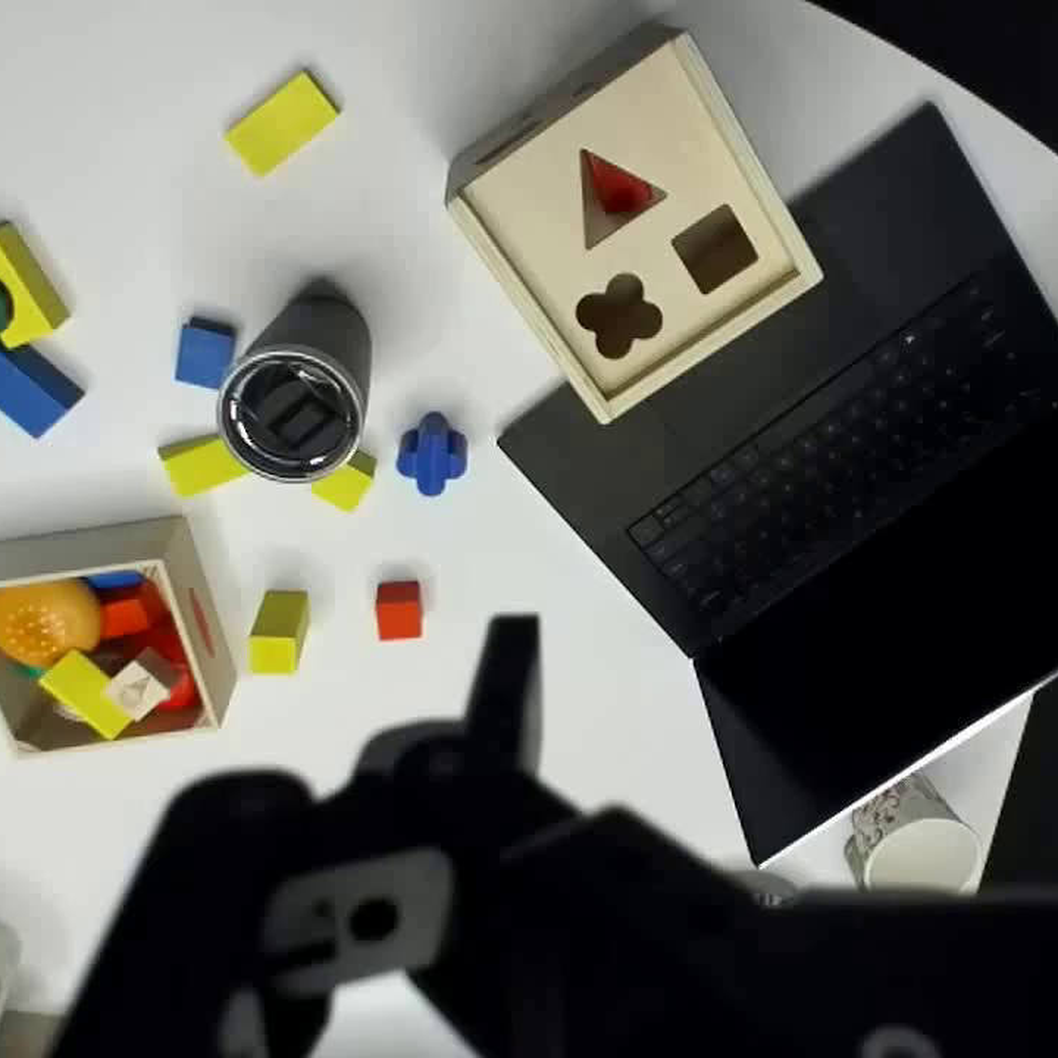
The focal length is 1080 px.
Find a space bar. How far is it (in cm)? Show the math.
Position in the image: (855, 376)
Edges: (762, 447), (870, 366)
Span in the image = √((870 − 762)² + (447 − 366)²) = 135 px
Physical span ≈ 8.9 cm
Depth = focal length × physical span ÷ span in the image = 1080 × 8.9 ÷ 135 = 71.2 cm
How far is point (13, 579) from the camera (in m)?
0.63
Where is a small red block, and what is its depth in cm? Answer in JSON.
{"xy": [398, 597], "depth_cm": 73.3}
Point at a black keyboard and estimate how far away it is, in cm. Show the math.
Position in the image: (920, 406)
Edges: (675, 584), (1017, 338)
Span in the image = √((1017 − 675)² + (584 − 338)²) = 421 px
Physical span ≈ 28.7 cm
Depth = focal length × physical span ÷ span in the image = 1080 × 28.7 ÷ 421 = 73.6 cm
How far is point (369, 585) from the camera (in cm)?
74.6
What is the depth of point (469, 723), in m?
0.13
